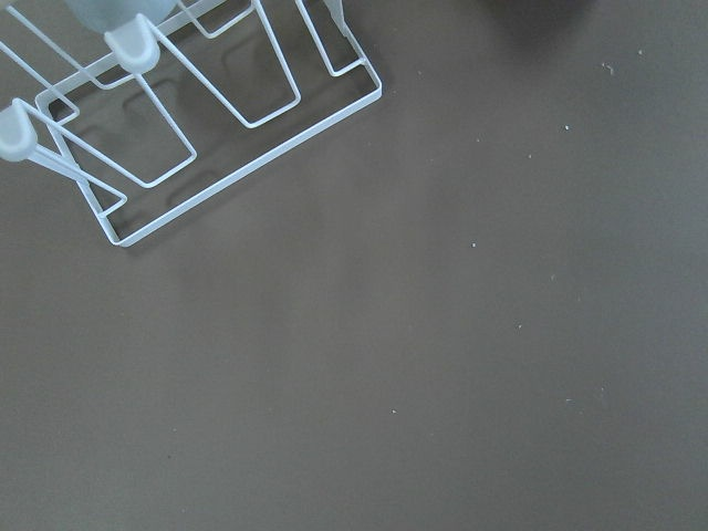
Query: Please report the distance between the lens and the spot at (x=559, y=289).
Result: 36.7cm, roughly.
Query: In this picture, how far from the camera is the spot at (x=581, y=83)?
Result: Somewhere near 37.9cm.
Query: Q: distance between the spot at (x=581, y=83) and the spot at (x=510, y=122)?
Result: I'd say 6.0cm.
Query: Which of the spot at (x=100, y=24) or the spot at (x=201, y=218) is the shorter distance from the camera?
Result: The spot at (x=100, y=24), by the look of it.
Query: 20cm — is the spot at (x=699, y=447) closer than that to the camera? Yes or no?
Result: No.
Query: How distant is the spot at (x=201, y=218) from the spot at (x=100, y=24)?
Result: Estimated: 13.8cm.
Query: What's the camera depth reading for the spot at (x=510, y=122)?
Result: That's 37.9cm.
